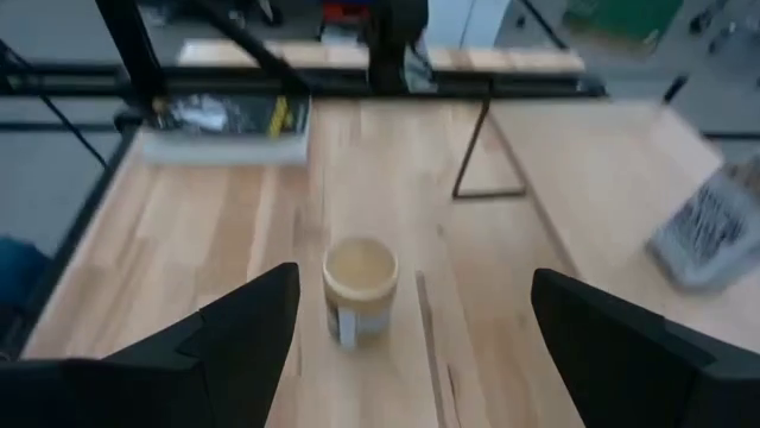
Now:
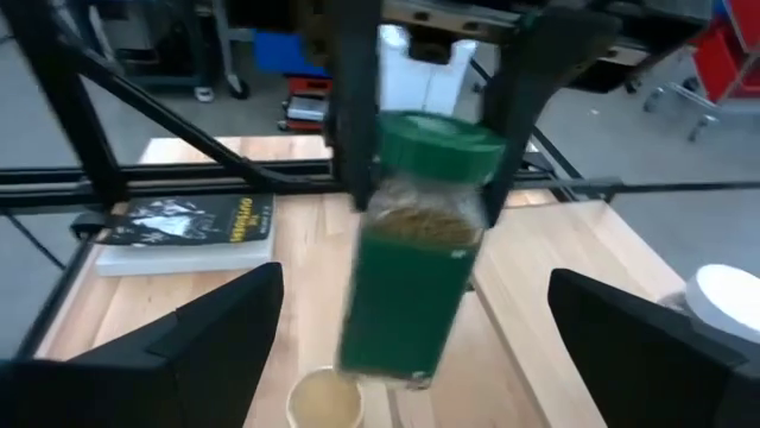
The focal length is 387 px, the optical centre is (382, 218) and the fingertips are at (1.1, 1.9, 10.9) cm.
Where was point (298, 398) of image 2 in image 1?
[333, 259]
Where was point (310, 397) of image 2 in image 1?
[344, 257]
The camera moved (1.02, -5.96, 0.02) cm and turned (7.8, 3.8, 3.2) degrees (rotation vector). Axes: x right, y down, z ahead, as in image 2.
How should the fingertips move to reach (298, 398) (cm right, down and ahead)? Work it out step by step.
Match in image 1: (333, 259)
Lens distortion: small
Corrected for the turn = (333, 259) rotated by (-7.8, -3.8, -3.2) degrees = (309, 318)
Shift in y = 318 - 398 = -80 px
Pixels from centre = 318 - 218 = 100 px
Depth = (focal length * move down - pixels from centre * move ahead) / shift = (387 * (-5.96) - 100 * 0.02) / (-80) = (-2306.52 - 2) / (-80) = -2308.52 / (-80) = 28.9 cm
Right of the camera ≈ -6.3 cm
Down from the camera ≈ 13.6 cm
Offset = (right, down, depth) - fingertips = (-6.3, 13.6, 28.9) - (1.1, 1.9, 10.9) = (-7.4, 11.7, 18.0) cm
Between the fingers? no
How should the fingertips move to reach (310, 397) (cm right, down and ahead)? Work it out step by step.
Match in image 1: (344, 257)
Lens distortion: small
Corrected for the turn = (344, 257) rotated by (-7.8, -3.8, -3.2) degrees = (320, 315)
Shift in y = 315 - 397 = -82 px
Pixels from centre = 315 - 218 = 97 px
Depth = (focal length * move down - pixels from centre * move ahead) / shift = (387 * (-5.96) - 97 * 0.02) / (-82) = (-2306.52 - 1.94) / (-82) = -2308.46 / (-82) = 28.2 cm
Right of the camera = (x - centre x) * depth / focal length = (310 - 382) * 28.2 / 387 = -5.2 cm
Down from the camera = (y - centre y) * depth / focal length = (397 - 218) * 28.2 / 387 = 13.0 cm
Offset = (right, down, depth) - fingertips = (-5.2, 13.0, 28.2) - (1.1, 1.9, 10.9) = (-6.3, 11.1, 17.3) cm
Between the fingers? no
